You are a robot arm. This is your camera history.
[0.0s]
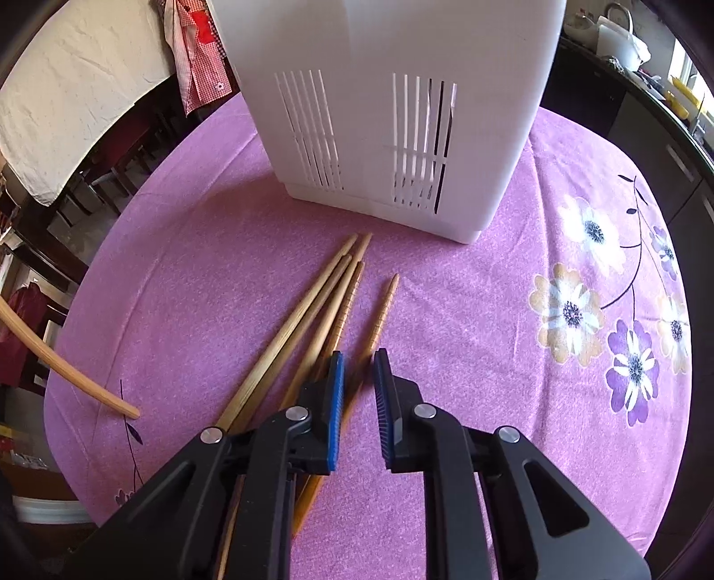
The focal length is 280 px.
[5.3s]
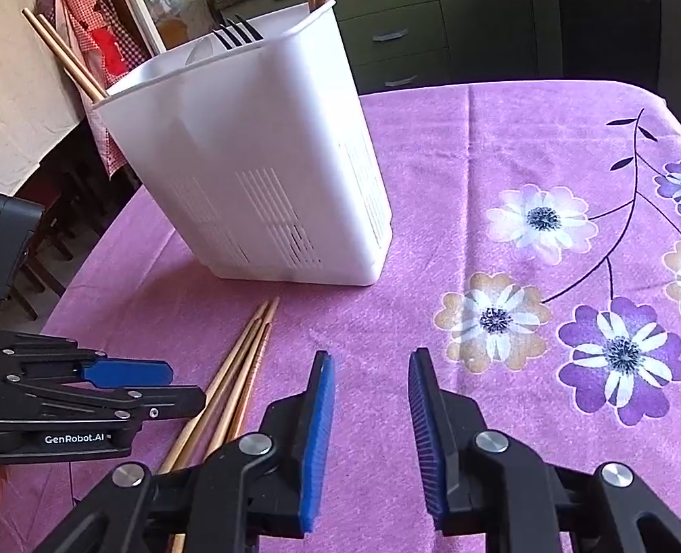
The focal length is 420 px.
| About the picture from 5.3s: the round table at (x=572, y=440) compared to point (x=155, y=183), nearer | round table at (x=572, y=440) |
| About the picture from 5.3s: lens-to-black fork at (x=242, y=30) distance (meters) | 0.20 |
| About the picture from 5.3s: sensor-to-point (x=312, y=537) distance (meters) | 0.16 |
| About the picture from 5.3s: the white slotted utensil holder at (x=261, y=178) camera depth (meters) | 0.20 |
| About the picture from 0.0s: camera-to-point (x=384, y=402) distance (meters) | 0.08 |
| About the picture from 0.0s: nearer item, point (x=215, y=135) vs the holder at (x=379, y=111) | holder at (x=379, y=111) |
